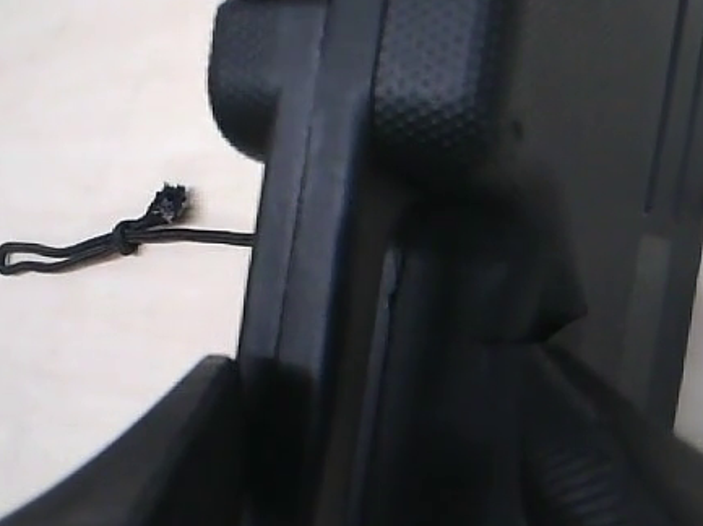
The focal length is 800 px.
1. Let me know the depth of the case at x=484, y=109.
10.8 centimeters
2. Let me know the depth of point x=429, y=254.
12.8 centimeters
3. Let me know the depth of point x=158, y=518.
7.9 centimeters
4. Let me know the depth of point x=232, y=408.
11.0 centimeters
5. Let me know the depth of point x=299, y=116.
11.8 centimeters
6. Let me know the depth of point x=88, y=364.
51.2 centimeters
